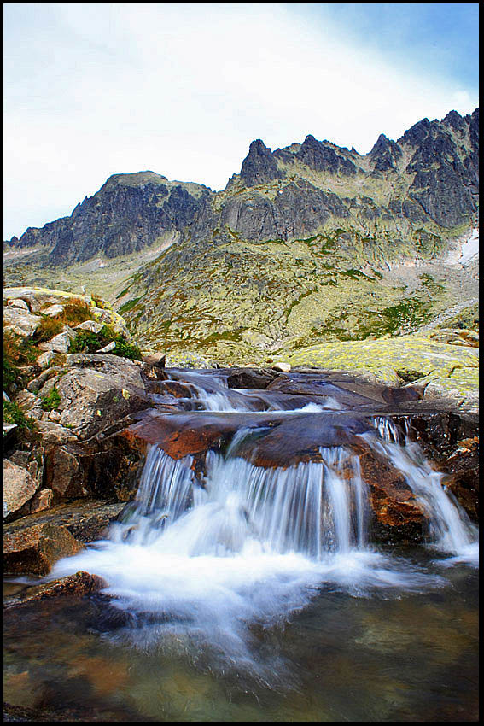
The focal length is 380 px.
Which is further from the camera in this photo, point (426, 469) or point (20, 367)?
point (20, 367)

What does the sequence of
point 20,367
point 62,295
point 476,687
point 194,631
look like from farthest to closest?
point 62,295 → point 20,367 → point 194,631 → point 476,687

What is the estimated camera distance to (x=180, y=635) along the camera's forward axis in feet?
19.9

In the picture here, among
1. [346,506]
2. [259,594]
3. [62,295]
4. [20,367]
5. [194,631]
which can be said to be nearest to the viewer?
[194,631]

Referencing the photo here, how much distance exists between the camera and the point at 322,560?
8508mm

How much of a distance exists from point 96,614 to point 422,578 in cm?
621

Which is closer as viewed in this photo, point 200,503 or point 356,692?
point 356,692

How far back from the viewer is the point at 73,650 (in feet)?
17.7

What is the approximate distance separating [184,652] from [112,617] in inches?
60.0

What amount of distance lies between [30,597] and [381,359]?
67.7ft

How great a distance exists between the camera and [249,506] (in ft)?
32.0

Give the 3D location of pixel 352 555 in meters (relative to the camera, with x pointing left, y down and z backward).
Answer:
(-2.53, 4.40, -8.60)

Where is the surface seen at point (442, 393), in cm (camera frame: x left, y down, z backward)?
(-931, 141, -1747)

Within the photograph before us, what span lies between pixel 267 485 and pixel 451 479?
189 inches

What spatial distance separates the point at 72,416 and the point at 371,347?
19972mm

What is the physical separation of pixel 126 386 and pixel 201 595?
8.22 meters

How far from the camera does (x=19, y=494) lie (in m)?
9.55

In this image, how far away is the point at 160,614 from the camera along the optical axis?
6703mm

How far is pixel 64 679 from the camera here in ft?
15.6

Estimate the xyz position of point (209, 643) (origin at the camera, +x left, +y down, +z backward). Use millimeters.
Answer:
(506, 4378, -5879)

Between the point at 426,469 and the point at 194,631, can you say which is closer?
the point at 194,631

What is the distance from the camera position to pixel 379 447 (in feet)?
34.3

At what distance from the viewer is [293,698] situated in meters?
4.64
